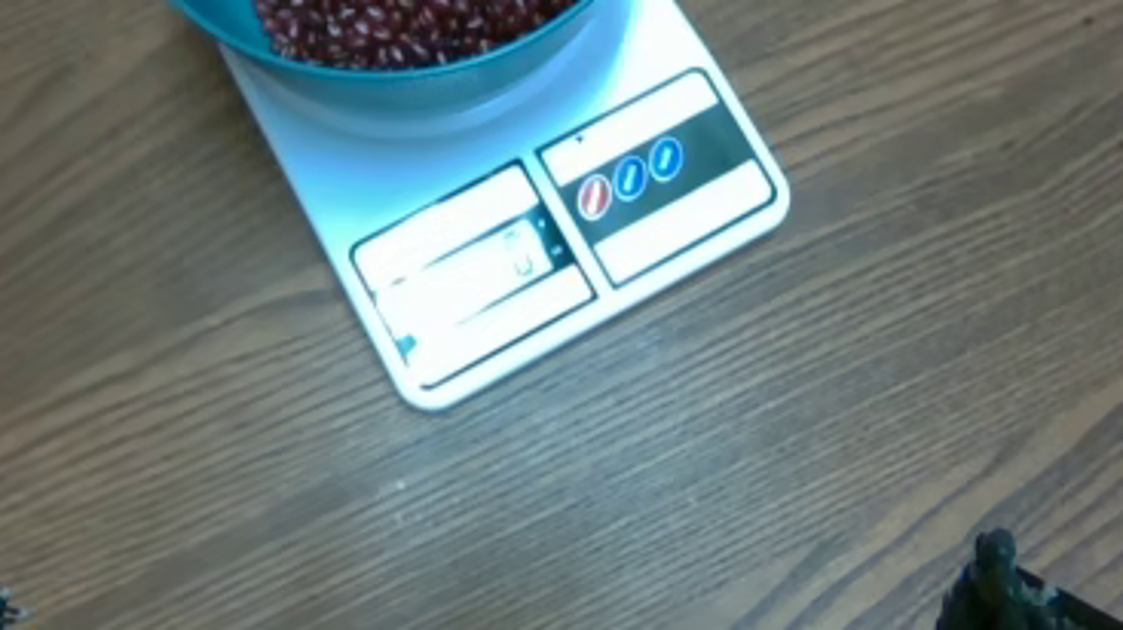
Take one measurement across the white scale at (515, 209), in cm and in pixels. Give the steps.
Actual size ≈ 15.1 cm
Edges: (320, 236), (698, 42)
Size in pixels = √((698 - 320)² + (236 - 42)²) = 425 px
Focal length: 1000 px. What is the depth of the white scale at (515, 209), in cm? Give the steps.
Depth = focal length × actual size / size in pixels = 1000 × 15.1 / 425 = 35.5 cm
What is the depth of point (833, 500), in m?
0.33
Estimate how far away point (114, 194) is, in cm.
37.4
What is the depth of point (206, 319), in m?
0.36
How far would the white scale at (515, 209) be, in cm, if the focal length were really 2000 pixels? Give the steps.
Depth = focal length × actual size / size in pixels = 2000 × 15.1 / 425 = 71.1 cm
